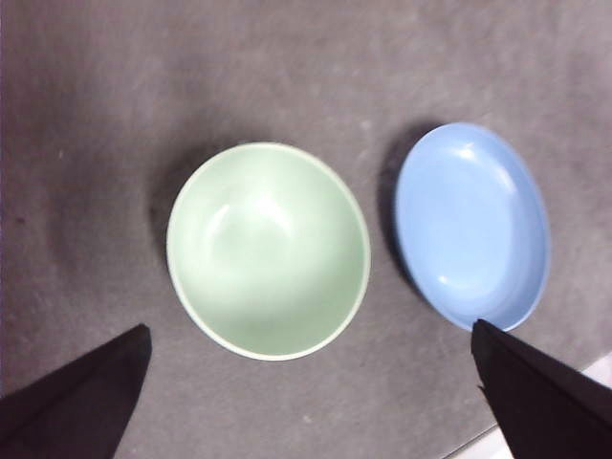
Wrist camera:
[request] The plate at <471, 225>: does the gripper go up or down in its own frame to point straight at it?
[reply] down
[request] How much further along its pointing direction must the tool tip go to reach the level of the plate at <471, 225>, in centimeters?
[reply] 30.5
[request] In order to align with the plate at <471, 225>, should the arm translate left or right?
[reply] right
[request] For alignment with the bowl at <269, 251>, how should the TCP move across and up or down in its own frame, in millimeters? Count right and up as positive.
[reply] -34, -55
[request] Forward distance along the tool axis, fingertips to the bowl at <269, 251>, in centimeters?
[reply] 18.9
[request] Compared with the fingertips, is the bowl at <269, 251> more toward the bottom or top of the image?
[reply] top
